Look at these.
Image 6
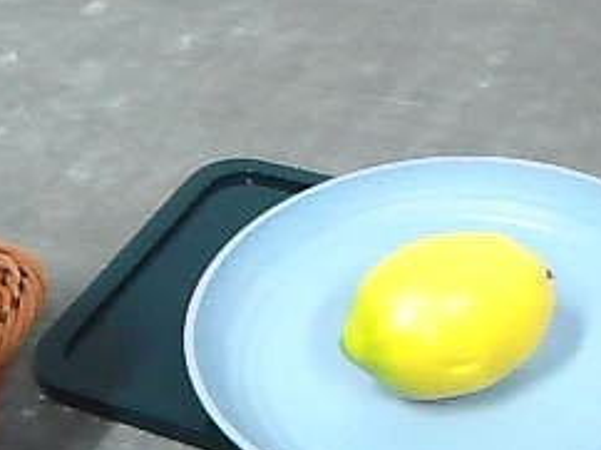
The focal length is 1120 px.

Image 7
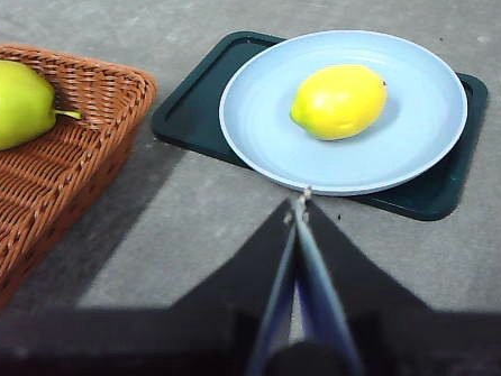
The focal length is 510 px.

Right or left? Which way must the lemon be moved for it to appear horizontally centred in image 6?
left
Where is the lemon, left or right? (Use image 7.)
right
